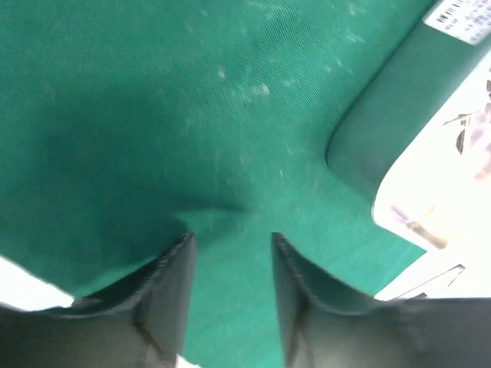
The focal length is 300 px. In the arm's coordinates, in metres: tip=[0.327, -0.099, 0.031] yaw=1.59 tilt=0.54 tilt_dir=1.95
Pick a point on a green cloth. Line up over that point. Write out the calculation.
Green cloth: pixel (163, 118)
Spot straight below the gripper: (222, 219)
Offset right in the picture ≈ -0.021 m
Offset up in the picture ≈ 0.062 m
Picture right, in the arm's axes = (cos(yaw), sin(yaw)) = (cos(1.59), sin(1.59)) = (-0.019, 1.000)
Picture up, in the arm's axes = (-sin(yaw), cos(yaw)) = (-1.000, -0.019)
Move = offset right × picture right + offset up × picture up = -0.021 × (-0.019, 1.000) + 0.062 × (-1.000, -0.019) = (-0.062, -0.022) m
New position = tip + move = (0.327, -0.099) + (-0.062, -0.022) = (0.265, -0.121) m
Length of the move = √((-0.062)² + (-0.022)²) = 0.066 m
Lined up before moving (within 0.02 m)? 0.066 ≥ 0.02, so no
